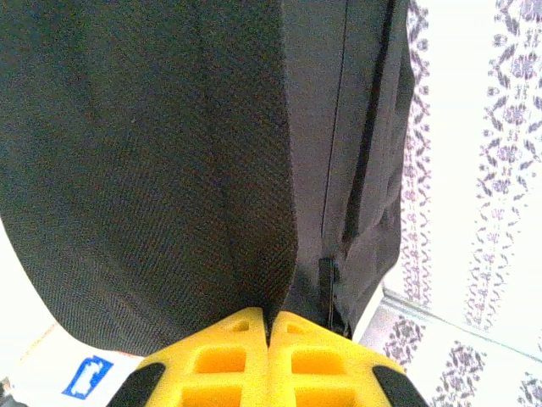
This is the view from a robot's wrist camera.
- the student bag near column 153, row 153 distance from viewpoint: 9.9 centimetres
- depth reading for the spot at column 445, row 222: 58.4 centimetres
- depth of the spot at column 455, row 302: 74.7 centimetres
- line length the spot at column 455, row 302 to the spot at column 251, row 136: 82.5 centimetres
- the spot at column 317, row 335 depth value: 7.5 centimetres
